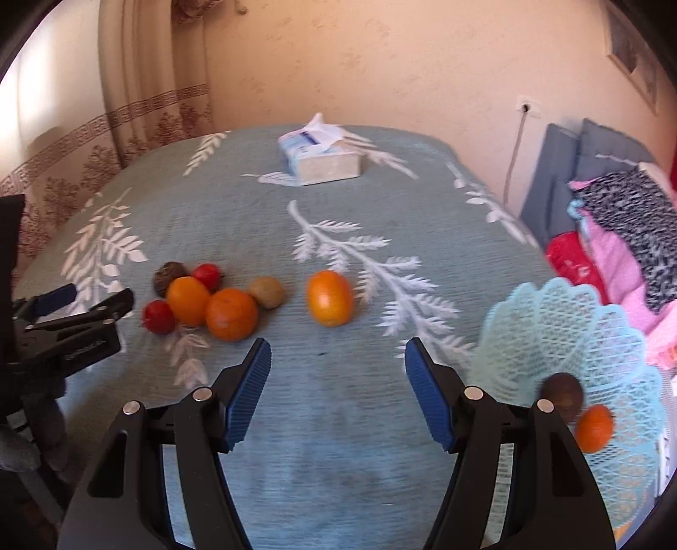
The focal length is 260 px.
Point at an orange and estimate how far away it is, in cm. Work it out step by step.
Position in the image: (328, 292)
Endpoints: (330, 270), (330, 326)
Apparent size = 326 - 270 = 56 px
Actual size ~ 4.1 cm
Depth = focal length * actual size / apparent size = 260 * 4.1 / 56 = 19.0 cm
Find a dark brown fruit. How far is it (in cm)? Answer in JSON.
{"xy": [172, 270], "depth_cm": 20.9}
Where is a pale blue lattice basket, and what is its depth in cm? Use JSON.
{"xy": [537, 335], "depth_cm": 15.9}
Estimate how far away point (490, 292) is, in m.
0.219
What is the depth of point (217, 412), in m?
0.067
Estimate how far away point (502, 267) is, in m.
0.237
